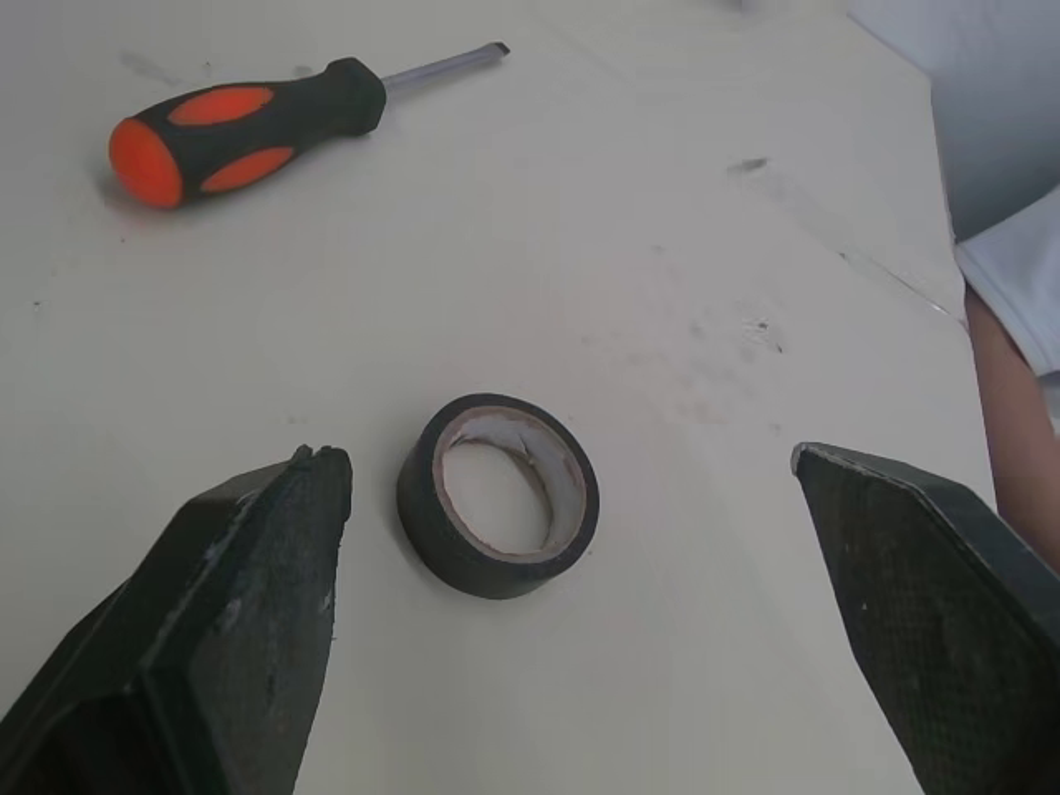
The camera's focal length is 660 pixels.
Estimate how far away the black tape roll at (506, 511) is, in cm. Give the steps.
Physical span ≈ 4.9 cm
Edge pixels: (440, 411), (550, 577)
Span in pixels = sqrt((550 - 440)^2 + (577 - 411)^2) = 199 px
Distance = focal length * physical span / span in pixels = 660 * 4.9 / 199 = 16.3 cm
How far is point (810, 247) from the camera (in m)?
0.341
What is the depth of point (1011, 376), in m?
0.511
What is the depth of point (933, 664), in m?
0.067
